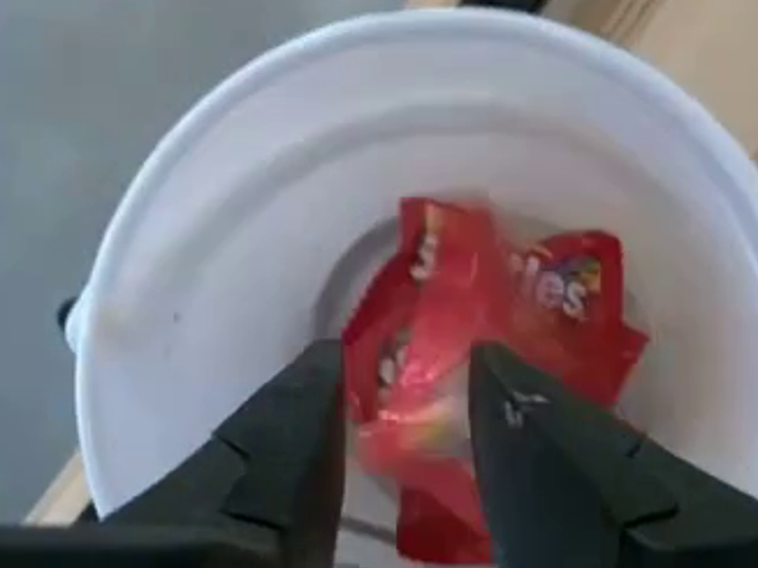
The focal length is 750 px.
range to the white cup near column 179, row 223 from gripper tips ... 0.086 m
